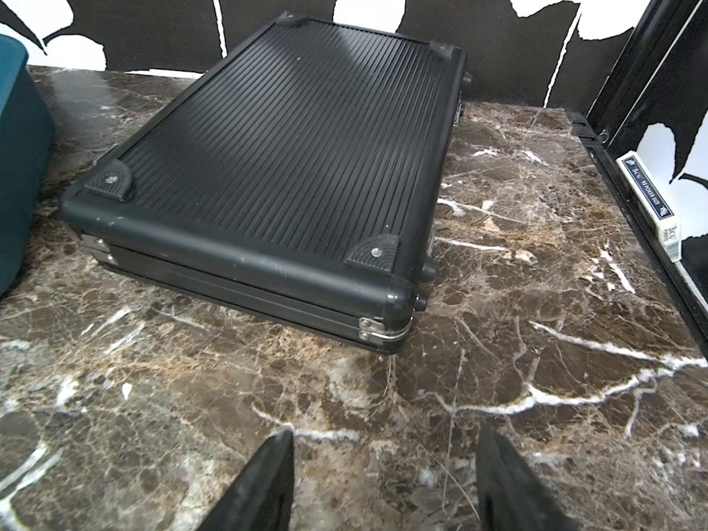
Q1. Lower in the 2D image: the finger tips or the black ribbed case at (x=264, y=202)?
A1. the finger tips

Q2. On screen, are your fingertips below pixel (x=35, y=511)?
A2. no

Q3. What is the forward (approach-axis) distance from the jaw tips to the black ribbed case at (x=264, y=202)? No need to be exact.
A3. 5 in

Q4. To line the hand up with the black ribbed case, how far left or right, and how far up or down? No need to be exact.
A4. left 3 in / up 1 in

